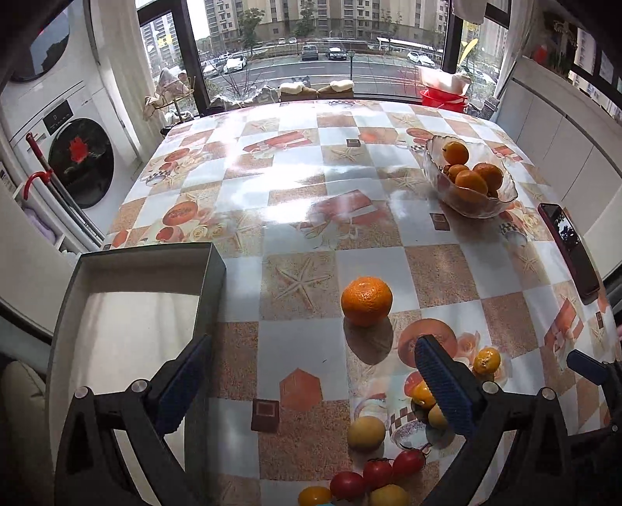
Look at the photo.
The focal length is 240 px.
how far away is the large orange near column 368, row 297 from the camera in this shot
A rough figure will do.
6 in

